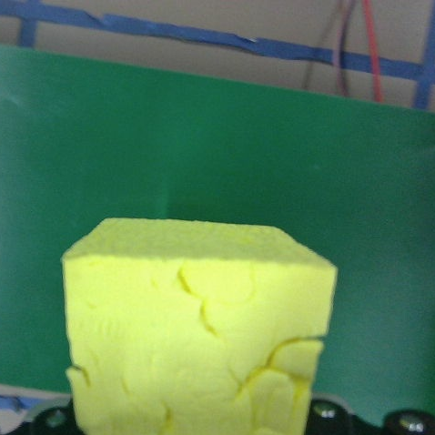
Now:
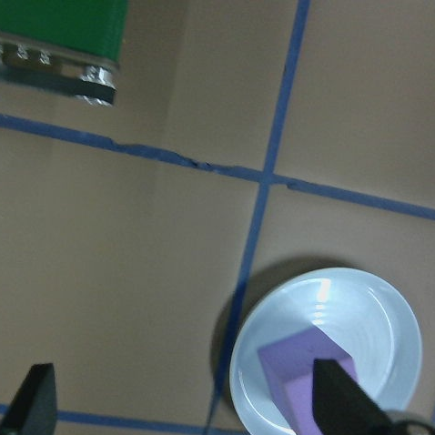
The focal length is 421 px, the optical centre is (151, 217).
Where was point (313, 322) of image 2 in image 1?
out of view
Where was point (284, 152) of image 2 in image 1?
out of view
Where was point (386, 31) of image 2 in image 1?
out of view
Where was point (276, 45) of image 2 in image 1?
out of view
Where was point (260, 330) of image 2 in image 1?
out of view
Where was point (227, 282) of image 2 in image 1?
out of view
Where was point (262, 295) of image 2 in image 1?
out of view
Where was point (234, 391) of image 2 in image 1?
out of view
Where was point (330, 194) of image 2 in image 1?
out of view
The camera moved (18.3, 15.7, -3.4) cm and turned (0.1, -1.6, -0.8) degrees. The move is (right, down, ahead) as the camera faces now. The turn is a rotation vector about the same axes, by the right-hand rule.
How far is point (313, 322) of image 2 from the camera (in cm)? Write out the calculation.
In image 1: out of view, so can't triangulate
Depth ~ 38.9 cm
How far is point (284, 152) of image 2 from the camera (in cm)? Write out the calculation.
In image 1: out of view, so can't triangulate
Depth ~ 36.5 cm
